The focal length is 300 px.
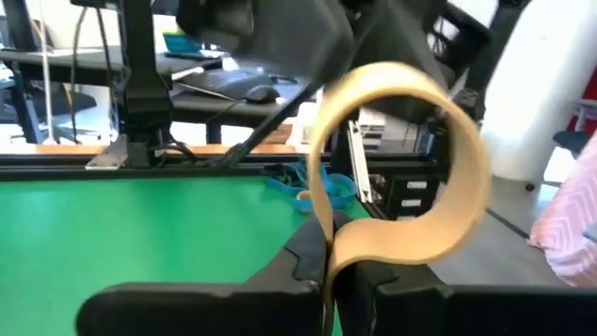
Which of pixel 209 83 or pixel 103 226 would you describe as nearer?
pixel 103 226

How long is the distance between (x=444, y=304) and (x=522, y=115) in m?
3.137

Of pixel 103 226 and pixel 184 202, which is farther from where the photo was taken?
pixel 184 202

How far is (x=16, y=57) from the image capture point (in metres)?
0.750

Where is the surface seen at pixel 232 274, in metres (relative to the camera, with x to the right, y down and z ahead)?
(-0.074, 0.112, 0.330)

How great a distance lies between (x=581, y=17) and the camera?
2155 mm

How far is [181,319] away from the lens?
0.117 ft

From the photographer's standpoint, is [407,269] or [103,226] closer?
[407,269]

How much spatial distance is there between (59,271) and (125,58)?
0.974ft

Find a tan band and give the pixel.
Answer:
[401,177]

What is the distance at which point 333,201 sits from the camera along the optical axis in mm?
460

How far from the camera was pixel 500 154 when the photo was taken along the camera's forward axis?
8.839ft

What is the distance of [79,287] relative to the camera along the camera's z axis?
0.295 m

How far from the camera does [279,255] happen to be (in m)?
0.069

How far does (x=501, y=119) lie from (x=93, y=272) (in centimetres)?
305.4

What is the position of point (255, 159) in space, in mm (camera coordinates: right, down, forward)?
(-86, -24, 572)

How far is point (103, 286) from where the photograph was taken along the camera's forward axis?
0.300 m

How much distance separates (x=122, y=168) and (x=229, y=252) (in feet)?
0.900
